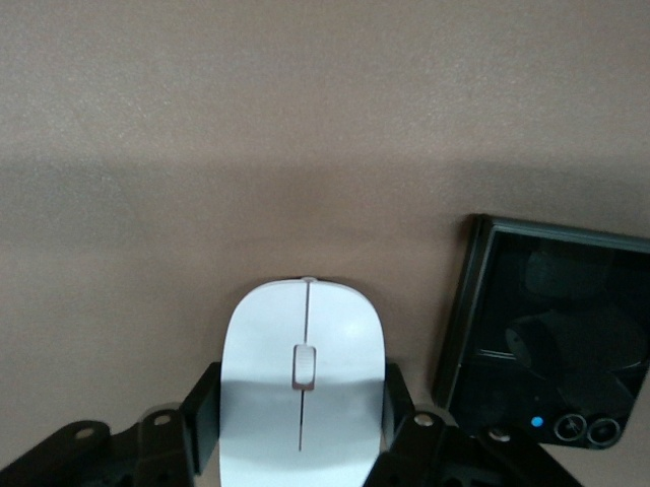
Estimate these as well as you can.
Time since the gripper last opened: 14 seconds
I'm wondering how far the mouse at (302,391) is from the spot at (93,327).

80 mm

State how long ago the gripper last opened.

14 seconds ago

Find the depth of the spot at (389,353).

150 mm

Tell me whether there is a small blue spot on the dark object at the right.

Yes, there is a small blue spot near its lower edge.

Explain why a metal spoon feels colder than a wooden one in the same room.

Metal conducts heat away from your hand faster than wood does.

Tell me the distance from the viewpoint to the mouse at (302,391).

137 mm

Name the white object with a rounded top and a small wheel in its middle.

A computer mouse

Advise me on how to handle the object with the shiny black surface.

Hold it gently by its edges so the glossy surface doesn't get scratched or smudged.

